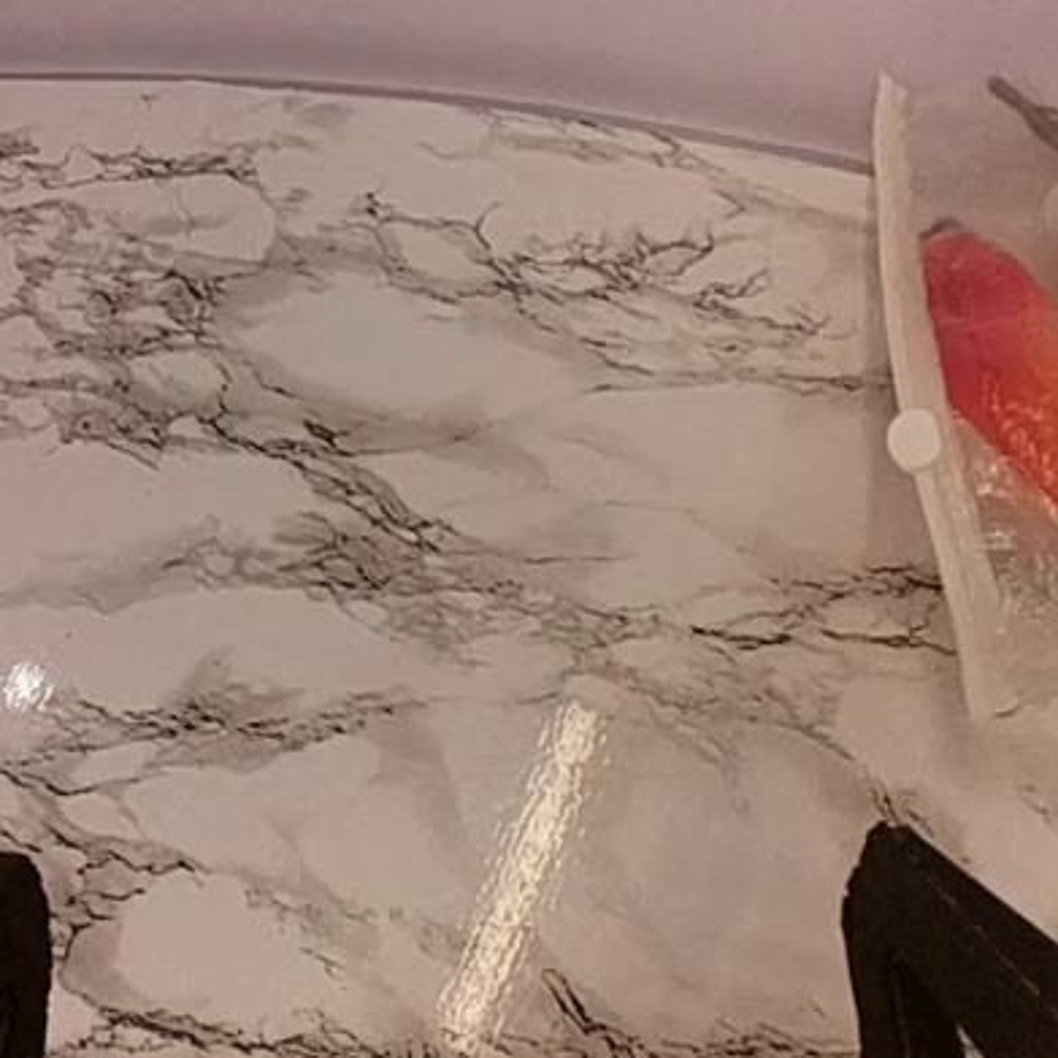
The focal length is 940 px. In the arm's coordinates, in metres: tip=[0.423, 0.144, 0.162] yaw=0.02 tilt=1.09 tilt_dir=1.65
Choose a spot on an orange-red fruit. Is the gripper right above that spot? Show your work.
Orange-red fruit: at (1024, 388)
Going straight down, the gripper lands at: (509, 982)
Offset right in the image ≈ 0.155 m
Offset up in the image ≈ 0.127 m
Image right, in the arm's axes = (cos(yaw), sin(yaw)) = (cos(0.02), sin(0.02)) = (1.000, 0.020)
Image up, in the arm's axes = (-sin(yaw), cos(yaw)) = (-0.020, 1.000)
Move = offset right × image right + offset up × image up = 0.155 × (1.000, 0.020) + 0.127 × (-0.020, 1.000) = (0.152, 0.130) m
Target = tip + move = (0.423, 0.144) + (0.152, 0.130) = (0.575, 0.274) m
Distance to move = √(0.152² + 0.130²) = 0.200 m
Lined up (within 0.02 m)? 0.200 ≥ 0.02, so no
